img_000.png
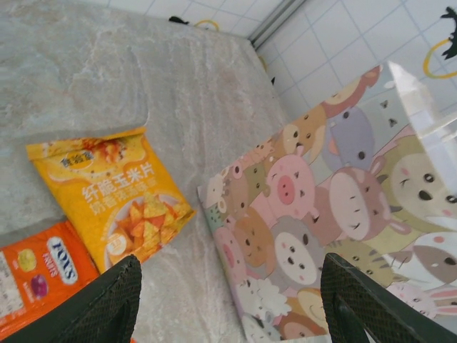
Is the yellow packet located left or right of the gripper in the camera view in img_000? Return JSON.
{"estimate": "left"}
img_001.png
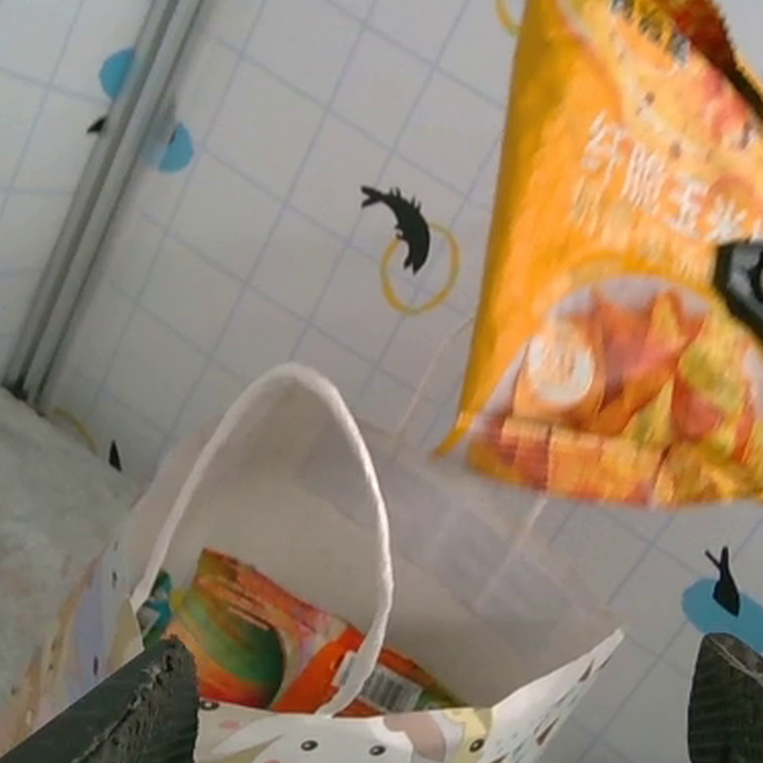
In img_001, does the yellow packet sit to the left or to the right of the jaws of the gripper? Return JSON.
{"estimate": "right"}
